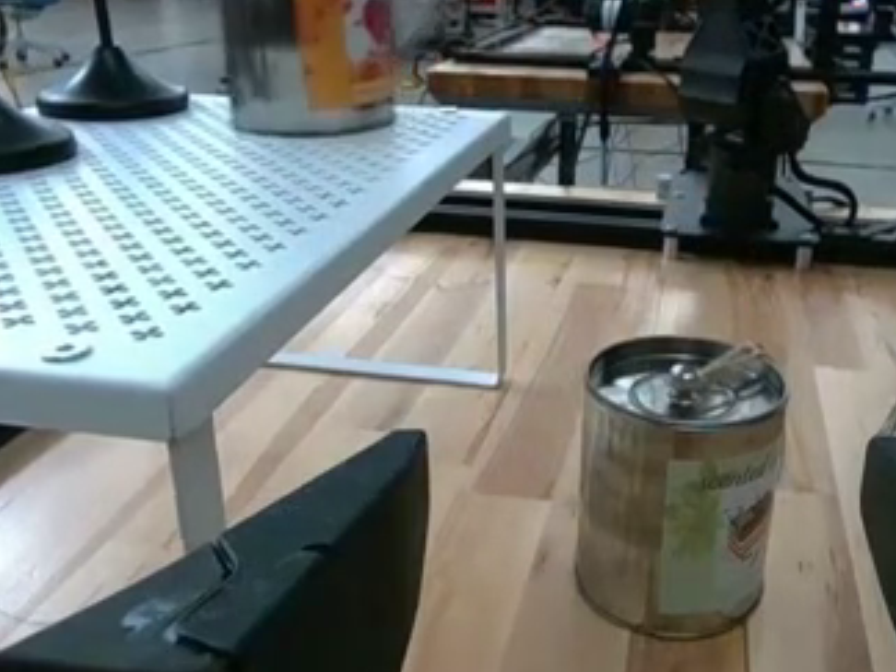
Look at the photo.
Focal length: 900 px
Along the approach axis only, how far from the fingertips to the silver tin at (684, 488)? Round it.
Approx. 17 centimeters.
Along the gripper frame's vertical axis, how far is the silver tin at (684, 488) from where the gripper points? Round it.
Down by 10 centimeters.
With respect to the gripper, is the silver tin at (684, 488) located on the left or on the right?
Right.
